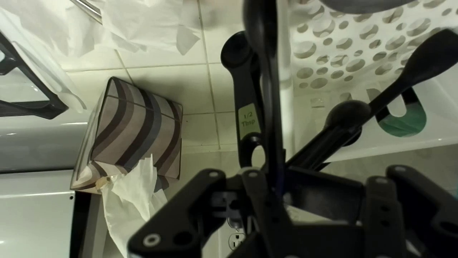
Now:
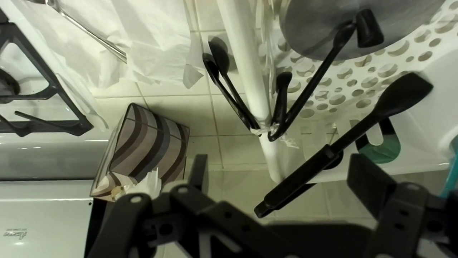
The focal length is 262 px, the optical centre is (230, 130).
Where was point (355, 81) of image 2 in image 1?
[378, 41]
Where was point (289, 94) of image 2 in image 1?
[300, 60]
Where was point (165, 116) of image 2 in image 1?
[154, 92]
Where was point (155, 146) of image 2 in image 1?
[144, 128]
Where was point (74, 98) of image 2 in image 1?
[41, 73]
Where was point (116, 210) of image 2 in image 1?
on the gripper
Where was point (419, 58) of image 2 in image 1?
[457, 11]
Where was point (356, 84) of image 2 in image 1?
[379, 46]
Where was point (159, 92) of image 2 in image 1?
[145, 63]
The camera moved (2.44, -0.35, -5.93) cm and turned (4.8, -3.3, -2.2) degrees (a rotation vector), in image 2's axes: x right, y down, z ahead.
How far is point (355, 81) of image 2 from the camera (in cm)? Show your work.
Same point in image 1: (378, 41)
Lens distortion: small
With the camera's turn undone = (378, 41) rotated by (-4.8, 3.3, 2.2) degrees = (398, 68)
Parallax in x = 398 − 355 = 43 px
Pixels from centre = 398 − 230 = 168 px
Depth = (focal length × move right − pixels from centre × move ahead) / parallax = (262 × 2.44 − 168 × (-5.93)) / 43 = (639.28 − (-996.24)) / 43 = 1635.52 / 43 = 38.0 cm
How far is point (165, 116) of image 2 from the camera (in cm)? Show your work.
Same point in image 1: (154, 92)
Lens distortion: small
With the camera's turn undone = (154, 92) rotated by (-4.8, 3.3, 2.2) degrees = (172, 112)
Parallax in x = 172 − 165 = 7 px, too small to triangulate
Estimated depth ≈ 47.0 cm
